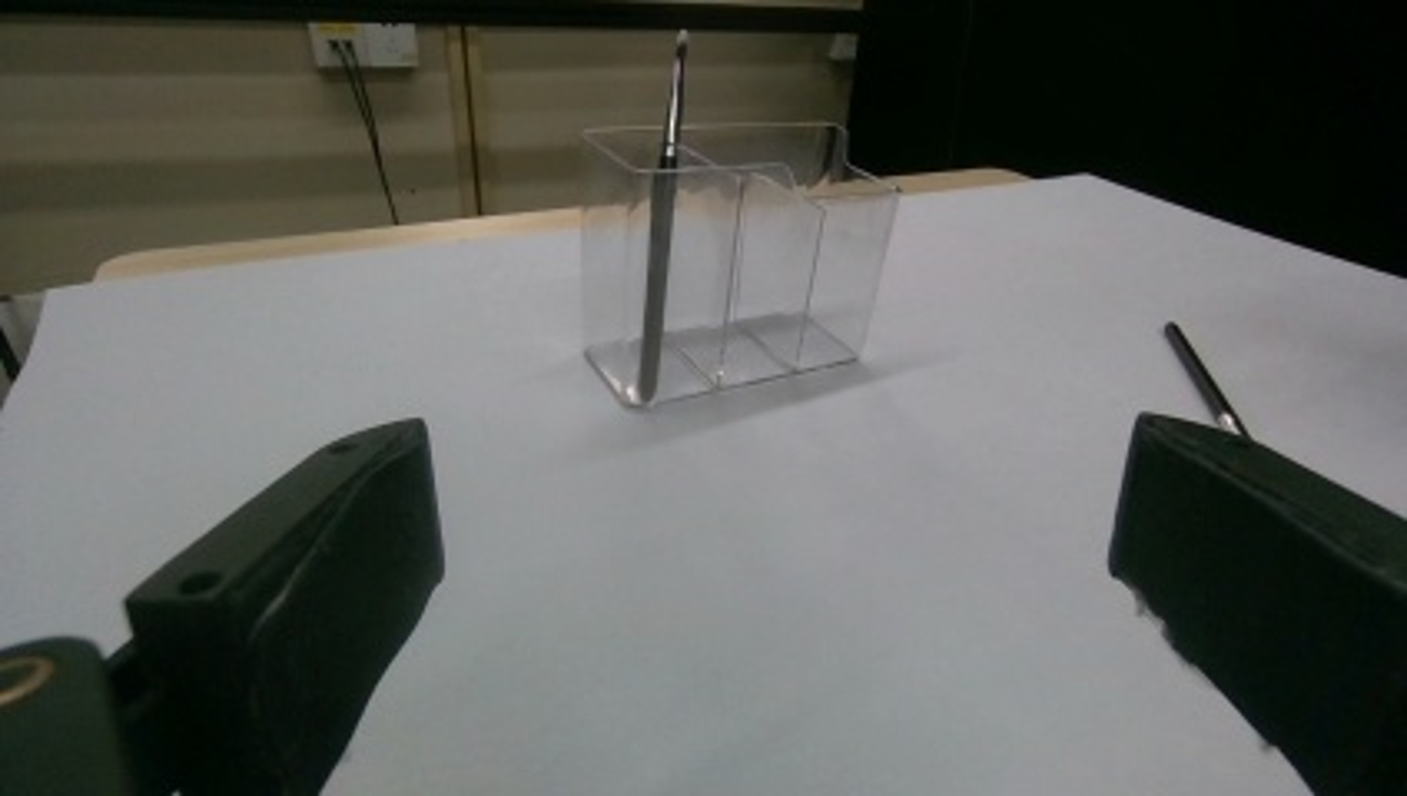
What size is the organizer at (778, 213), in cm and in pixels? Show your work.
Actual size ≈ 13.0 cm
Edge pixels: (585, 269), (881, 259)
Size in the image = √((881 - 585)² + (269 - 259)²) = 296 px
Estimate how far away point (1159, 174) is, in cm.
114.7
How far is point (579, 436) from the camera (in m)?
0.28
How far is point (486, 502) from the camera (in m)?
0.25
